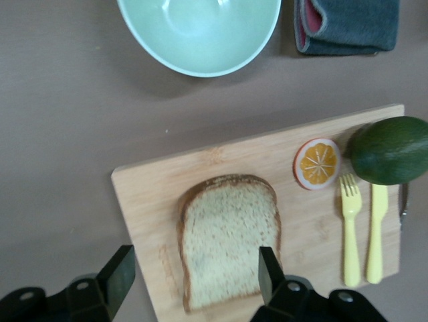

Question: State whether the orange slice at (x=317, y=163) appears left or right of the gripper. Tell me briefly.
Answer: Right, that's it.

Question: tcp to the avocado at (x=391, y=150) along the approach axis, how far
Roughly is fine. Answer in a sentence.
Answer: That'd be 8 centimetres.

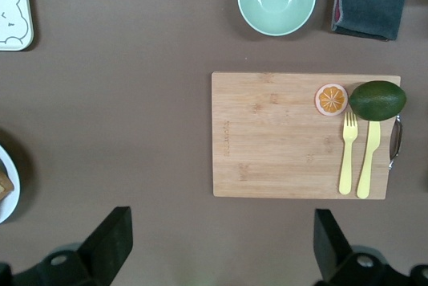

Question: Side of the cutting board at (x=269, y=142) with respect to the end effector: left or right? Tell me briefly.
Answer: From what I can see, right.

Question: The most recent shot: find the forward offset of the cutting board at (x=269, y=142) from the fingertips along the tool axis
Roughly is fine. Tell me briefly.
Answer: Something like 40 centimetres.

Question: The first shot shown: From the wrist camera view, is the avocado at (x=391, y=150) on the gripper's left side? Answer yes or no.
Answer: No.

